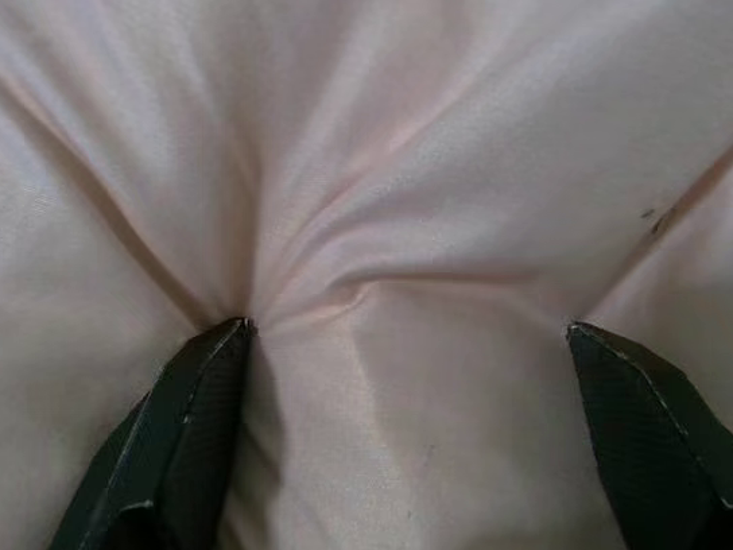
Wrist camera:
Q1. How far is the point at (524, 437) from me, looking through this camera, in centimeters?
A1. about 9.4 cm

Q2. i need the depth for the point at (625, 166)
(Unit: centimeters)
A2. about 9.4 cm

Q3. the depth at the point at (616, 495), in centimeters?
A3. about 8.6 cm

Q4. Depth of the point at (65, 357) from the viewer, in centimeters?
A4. about 8.6 cm

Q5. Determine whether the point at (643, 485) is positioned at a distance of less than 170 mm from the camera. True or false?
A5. true

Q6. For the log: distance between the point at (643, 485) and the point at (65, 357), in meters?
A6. about 0.089 m

